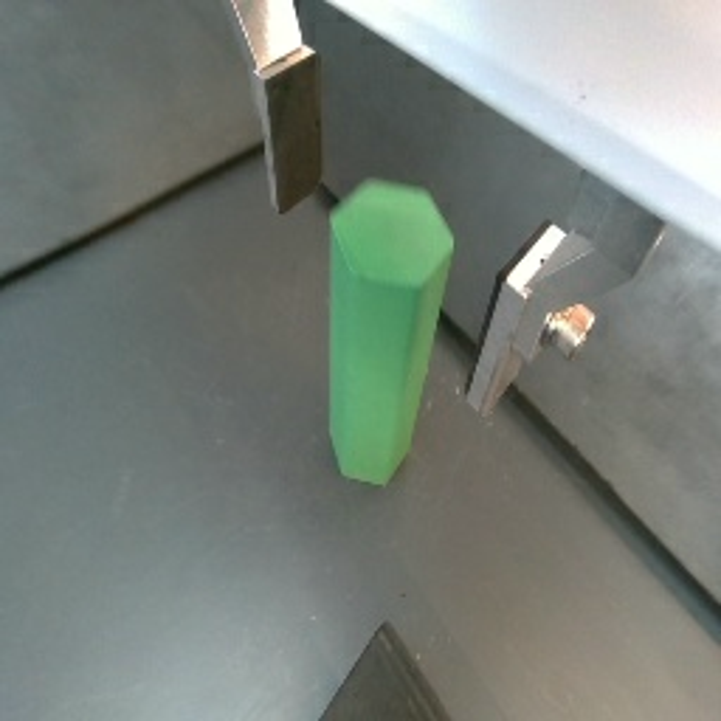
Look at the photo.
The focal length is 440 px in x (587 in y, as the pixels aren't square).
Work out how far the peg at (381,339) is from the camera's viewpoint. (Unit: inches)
5.8

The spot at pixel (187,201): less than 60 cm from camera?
Yes.

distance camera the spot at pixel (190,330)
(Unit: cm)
24.9

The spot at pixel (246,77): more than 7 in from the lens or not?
Yes.

